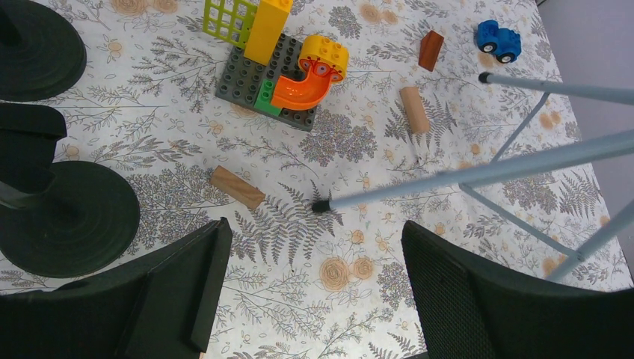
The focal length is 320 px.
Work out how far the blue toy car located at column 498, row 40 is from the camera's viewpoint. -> The blue toy car located at column 498, row 40 sits about 0.613 meters away.
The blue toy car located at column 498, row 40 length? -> around 0.093 meters
